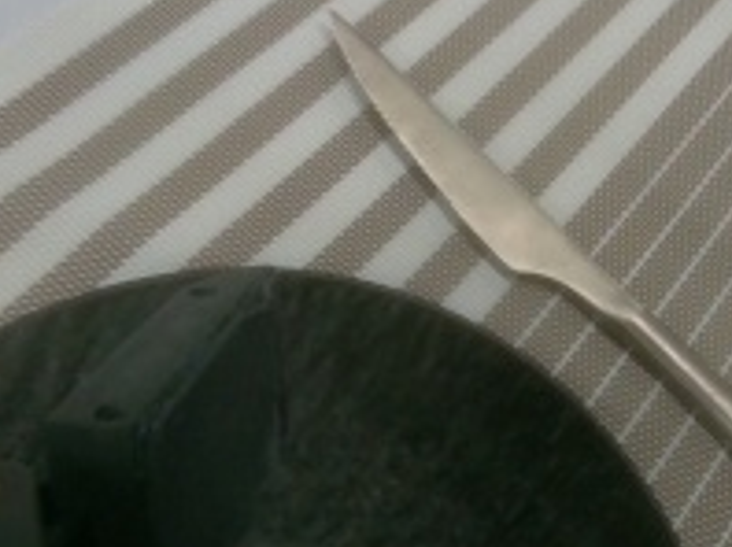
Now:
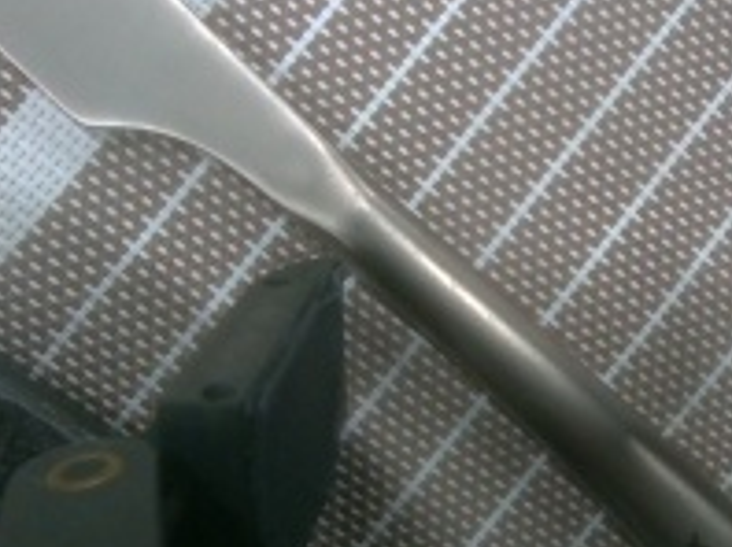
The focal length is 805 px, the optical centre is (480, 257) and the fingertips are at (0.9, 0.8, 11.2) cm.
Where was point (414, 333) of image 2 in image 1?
[657, 382]
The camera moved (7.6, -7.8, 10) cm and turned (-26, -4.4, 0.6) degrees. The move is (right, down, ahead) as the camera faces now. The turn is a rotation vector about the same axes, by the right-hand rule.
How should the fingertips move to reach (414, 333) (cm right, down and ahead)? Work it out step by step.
In image 1: (657, 382)
Lens distortion: small
With the camera's turn undone = (657, 382) rotated by (26, 4.4, -0.6) degrees = (731, 4)
Disparity in y = 4 - 333 = -329 px
Pixels from centre = 4 - 257 = -253 px
Depth = (focal length · move down - pixels from centre · move ahead) / disparity = (805 · (-7.8) - (-253) · 10) / (-329) = (-6279 - (-2530)) / (-329) = -3749 / (-329) = 11.4 cm
Right of the camera = (x - centre x) · depth / focal length = (414 - 480) · 11.4 / 805 = -0.9 cm
Down from the camera = (y - centre y) · depth / focal length = (333 - 257) · 11.4 / 805 = 1.1 cm
Offset = (right, down, depth) - fingertips = (-0.9, 1.1, 11.4) - (0.9, 0.8, 11.2) = (-1.8, 0.3, 0.2) cm
Would the fingertips close on that exact spot? yes
